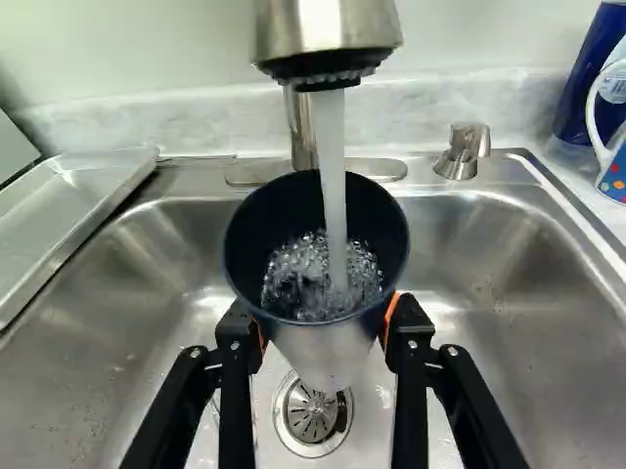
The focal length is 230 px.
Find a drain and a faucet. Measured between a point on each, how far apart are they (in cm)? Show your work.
Drain: at (311, 419), depth ≈ 32.4 cm
Faucet: at (470, 137), depth ≈ 27.0 cm
Difference in the image plane ≈ 41.4 cm
Depth difference = 32.4 - 27.0 = 5.4 cm
Distance = √(difference in the image plane² + depth difference²) = √(41.4² + 5.4²) = 41.8 cm
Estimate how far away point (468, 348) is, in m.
0.35
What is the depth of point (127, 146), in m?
0.41
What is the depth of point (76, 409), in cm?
25.5
